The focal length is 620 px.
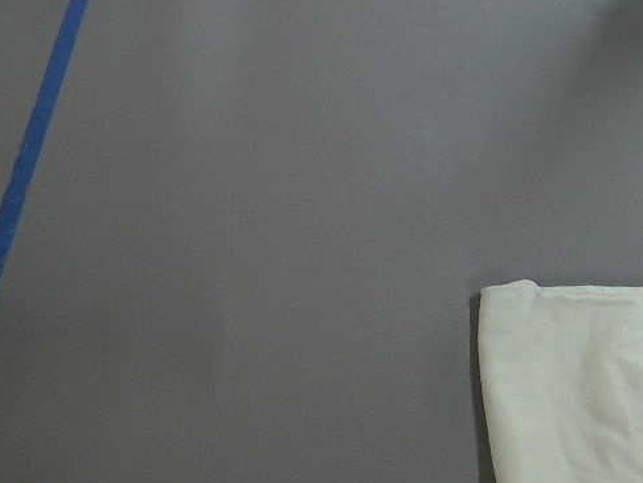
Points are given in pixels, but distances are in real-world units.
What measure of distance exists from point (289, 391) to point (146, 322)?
0.07m

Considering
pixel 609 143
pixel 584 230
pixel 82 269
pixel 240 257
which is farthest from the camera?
pixel 609 143

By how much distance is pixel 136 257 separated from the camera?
29.1cm

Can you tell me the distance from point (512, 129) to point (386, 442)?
0.664 ft

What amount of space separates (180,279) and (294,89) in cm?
13.1

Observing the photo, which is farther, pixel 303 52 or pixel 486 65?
pixel 486 65

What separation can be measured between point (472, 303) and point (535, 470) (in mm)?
84

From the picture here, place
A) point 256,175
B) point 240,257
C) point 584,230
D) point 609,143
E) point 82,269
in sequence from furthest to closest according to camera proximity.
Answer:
point 609,143, point 584,230, point 256,175, point 240,257, point 82,269

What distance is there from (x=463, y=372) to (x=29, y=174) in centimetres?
23.5

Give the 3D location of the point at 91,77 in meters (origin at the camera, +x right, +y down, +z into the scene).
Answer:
(-0.122, -0.088, 0.324)

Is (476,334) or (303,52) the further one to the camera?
(303,52)

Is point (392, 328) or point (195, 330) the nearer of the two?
point (195, 330)

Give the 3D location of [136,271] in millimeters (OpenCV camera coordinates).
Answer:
(-88, 14, 288)

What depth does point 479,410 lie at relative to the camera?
11.90 inches

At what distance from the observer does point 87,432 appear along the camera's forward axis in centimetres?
25.6

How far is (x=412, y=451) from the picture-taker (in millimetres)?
286

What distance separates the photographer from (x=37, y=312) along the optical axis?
0.887ft

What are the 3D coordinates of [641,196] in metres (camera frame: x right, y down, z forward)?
(0.191, -0.027, 0.378)

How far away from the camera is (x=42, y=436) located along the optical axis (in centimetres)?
25.1

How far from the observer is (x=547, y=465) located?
291 millimetres

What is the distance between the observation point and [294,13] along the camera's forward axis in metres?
0.37

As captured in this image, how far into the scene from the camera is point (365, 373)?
0.969 ft

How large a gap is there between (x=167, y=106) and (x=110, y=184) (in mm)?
55
